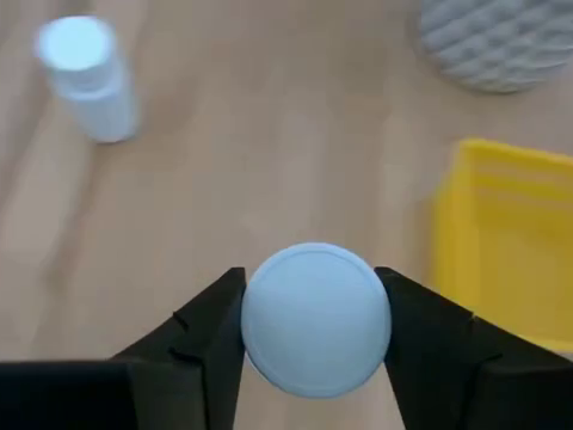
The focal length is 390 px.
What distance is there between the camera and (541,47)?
0.861 feet

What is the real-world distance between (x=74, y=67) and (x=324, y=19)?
21.3 centimetres

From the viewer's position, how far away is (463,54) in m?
0.29

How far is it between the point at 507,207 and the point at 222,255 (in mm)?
196

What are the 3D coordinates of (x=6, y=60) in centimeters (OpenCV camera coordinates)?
(-19.8, -10.9, 26.3)

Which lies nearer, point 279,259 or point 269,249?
point 279,259

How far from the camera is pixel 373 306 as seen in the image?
0.09m

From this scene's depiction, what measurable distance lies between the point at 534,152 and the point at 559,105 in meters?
0.14

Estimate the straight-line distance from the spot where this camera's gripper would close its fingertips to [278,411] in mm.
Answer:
144

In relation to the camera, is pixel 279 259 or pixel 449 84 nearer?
pixel 279 259

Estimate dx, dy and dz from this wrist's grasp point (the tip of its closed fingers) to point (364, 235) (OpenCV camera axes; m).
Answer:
(0.046, -0.005, 0.156)

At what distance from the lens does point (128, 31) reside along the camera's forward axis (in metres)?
0.29

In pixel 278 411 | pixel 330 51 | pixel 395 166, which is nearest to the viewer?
pixel 278 411

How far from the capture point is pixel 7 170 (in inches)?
9.35

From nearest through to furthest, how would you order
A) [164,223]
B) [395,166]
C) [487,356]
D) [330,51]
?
[487,356], [164,223], [395,166], [330,51]

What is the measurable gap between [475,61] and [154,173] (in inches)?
9.75

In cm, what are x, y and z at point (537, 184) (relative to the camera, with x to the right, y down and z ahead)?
(16.0, -1.9, 25.0)

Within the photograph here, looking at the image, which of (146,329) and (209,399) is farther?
(146,329)

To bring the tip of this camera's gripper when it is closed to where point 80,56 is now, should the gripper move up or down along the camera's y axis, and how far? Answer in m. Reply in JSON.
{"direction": "up", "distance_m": 0.101}

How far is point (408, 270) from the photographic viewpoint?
0.858 ft

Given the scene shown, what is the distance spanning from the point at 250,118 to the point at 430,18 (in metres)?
0.17

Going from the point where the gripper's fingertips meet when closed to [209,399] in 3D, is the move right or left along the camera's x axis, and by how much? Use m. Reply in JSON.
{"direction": "left", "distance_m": 0.019}

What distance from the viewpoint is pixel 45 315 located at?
0.21 meters

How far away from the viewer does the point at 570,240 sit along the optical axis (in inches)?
10.98

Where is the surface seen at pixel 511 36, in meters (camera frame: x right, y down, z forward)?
(0.151, -0.120, 0.263)

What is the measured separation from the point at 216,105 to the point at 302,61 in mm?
81

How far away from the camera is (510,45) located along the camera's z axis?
269 mm
